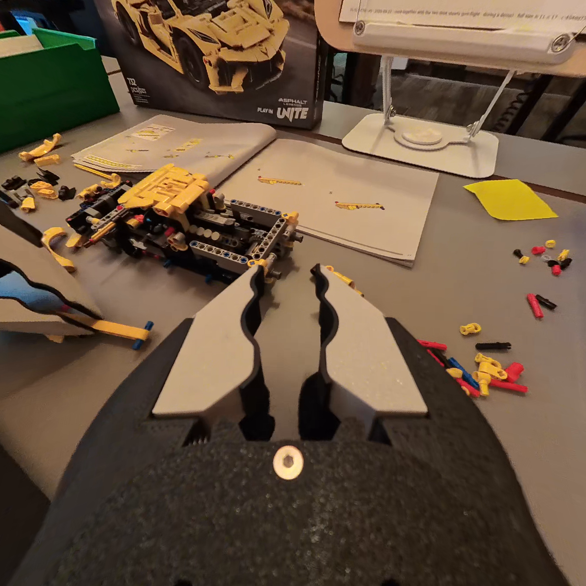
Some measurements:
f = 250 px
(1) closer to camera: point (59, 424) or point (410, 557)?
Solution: Point (410, 557).
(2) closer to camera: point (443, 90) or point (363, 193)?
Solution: Point (363, 193).
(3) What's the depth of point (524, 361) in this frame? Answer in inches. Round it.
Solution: 7 in.
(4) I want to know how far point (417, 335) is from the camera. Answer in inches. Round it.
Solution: 8 in.
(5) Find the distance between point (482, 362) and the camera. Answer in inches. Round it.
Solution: 7 in.
